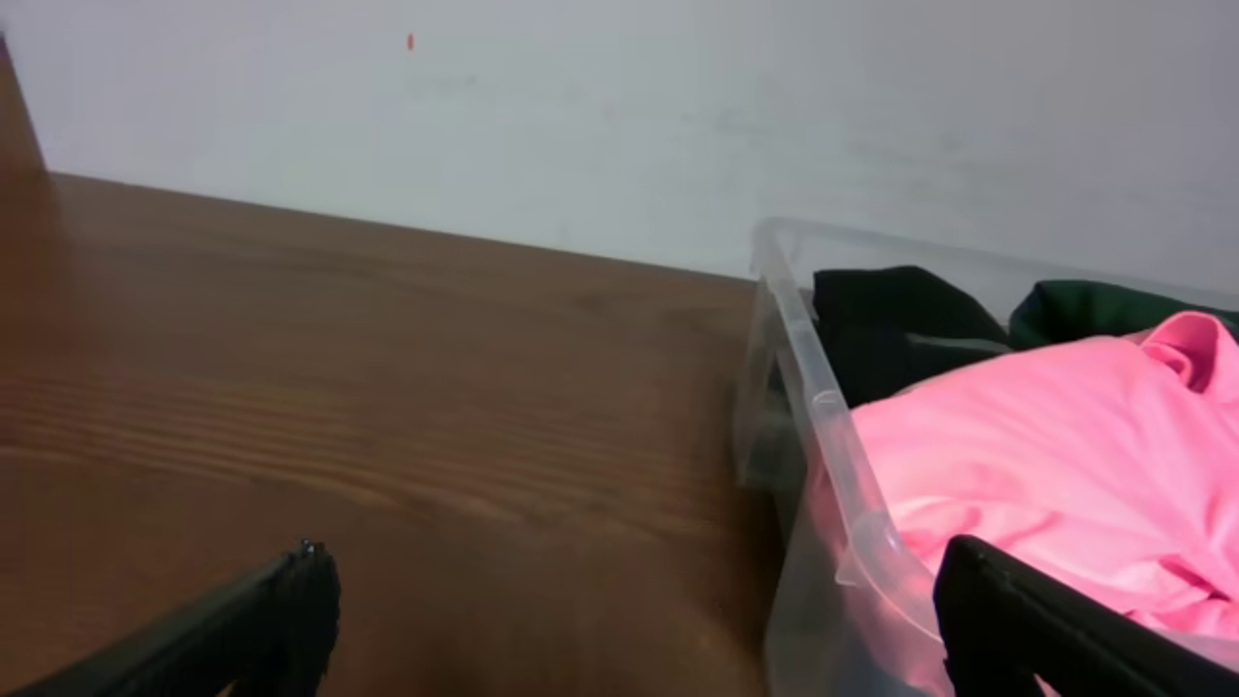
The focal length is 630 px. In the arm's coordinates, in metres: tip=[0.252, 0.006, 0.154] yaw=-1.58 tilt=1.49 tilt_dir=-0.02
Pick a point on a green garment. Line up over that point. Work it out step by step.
Green garment: at (1069, 310)
Where the gripper would land: below the image
Gap right in the image ≈ 0.251 m
Gap up in the image ≈ 0.238 m
Image right, in the arm's axes = (cos(yaw), sin(yaw)) = (cos(-1.58), sin(-1.58)) = (-0.009, -1.000)
Image up, in the arm's axes = (-sin(yaw), cos(yaw)) = (1.000, -0.009)
Move = gap right × image right + gap up × image up = 0.251 × (-0.009, -1.000) + 0.238 × (1.000, -0.009) = (0.236, -0.253) m
Target = tip + move = (0.252, 0.006) + (0.236, -0.253) = (0.488, -0.247) m
Distance to move = √(0.236² + (-0.253)²) = 0.346 m
Lined up before the move (within 0.02 m)? 0.346 ≥ 0.02, so no
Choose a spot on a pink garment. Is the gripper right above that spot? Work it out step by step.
Pink garment: at (1056, 452)
Where the gripper would land: below the image
Gap right in the image ≈ 0.162 m
Gap up in the image ≈ 0.107 m
Image right, in the arm's axes = (cos(yaw), sin(yaw)) = (cos(-1.58), sin(-1.58)) = (-0.009, -1.000)
Image up, in the arm's axes = (-sin(yaw), cos(yaw)) = (1.000, -0.009)
Move = gap right × image right + gap up × image up = 0.162 × (-0.009, -1.000) + 0.107 × (1.000, -0.009) = (0.106, -0.163) m
Target = tip + move = (0.252, 0.006) + (0.106, -0.163) = (0.358, -0.157) m
Distance to move = √(0.106² + (-0.163)²) = 0.194 m
Lined up (within 0.02 m)? 0.194 ≥ 0.02, so no
